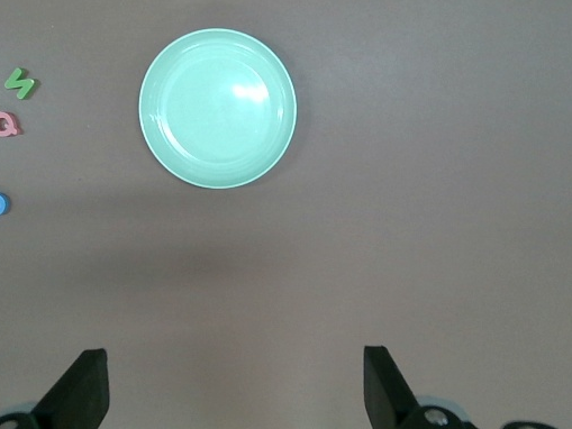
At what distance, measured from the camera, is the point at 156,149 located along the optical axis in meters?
0.547

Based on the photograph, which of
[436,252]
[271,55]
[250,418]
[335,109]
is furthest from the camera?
[250,418]

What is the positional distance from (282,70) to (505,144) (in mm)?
311

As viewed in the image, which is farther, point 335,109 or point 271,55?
point 335,109

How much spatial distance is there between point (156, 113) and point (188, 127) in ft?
0.142

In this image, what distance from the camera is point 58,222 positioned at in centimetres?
58.5

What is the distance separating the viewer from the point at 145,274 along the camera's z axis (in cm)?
60.5

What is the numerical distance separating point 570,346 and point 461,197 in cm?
27.9

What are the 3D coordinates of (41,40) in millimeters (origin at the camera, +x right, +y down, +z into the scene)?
(-317, -225, 535)

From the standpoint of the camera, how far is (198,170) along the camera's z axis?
56.5 cm

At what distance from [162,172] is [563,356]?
0.629 meters

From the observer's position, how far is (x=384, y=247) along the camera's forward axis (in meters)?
0.609

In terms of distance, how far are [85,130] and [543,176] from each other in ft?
2.018

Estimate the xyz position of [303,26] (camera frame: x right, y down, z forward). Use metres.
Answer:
(0.023, -0.240, 0.544)

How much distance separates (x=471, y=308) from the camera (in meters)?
0.632

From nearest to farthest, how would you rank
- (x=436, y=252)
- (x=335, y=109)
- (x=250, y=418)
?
(x=335, y=109) < (x=436, y=252) < (x=250, y=418)

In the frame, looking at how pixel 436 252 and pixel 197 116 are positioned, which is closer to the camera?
pixel 197 116

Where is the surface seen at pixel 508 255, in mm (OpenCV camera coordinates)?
(307, 56, 617)

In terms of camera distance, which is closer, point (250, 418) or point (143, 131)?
point (143, 131)

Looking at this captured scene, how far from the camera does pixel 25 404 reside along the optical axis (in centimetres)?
64.1

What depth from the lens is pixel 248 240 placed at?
1.969 feet

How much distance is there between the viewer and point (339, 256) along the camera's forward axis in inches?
23.98

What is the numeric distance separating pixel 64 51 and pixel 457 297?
2.060 feet
